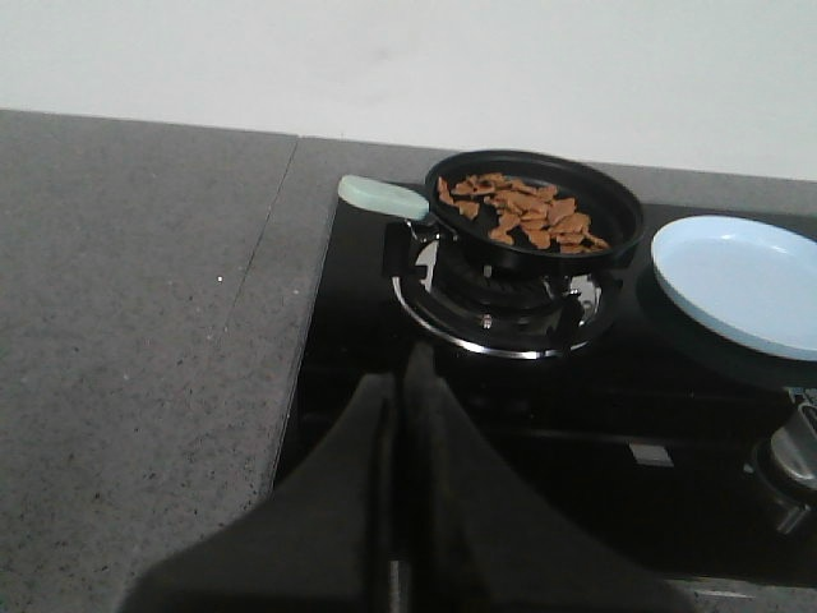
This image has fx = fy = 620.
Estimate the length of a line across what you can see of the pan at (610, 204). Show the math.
Real size ≈ 21.9 cm
Edge pixels: (338, 186), (643, 229)
Size in pixels = √((643 − 338)² + (229 − 186)²) = 308 px
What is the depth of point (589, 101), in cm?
70.8
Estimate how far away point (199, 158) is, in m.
0.666
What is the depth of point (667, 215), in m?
0.648
